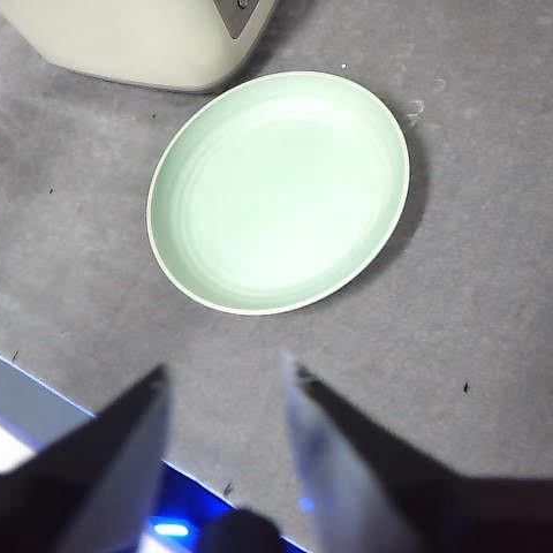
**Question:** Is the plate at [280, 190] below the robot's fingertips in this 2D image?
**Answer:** no

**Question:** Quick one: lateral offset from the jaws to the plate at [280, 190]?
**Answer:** 38 mm right

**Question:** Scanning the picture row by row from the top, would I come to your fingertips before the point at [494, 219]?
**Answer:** no

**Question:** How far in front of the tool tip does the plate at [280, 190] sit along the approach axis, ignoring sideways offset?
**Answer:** 274 mm

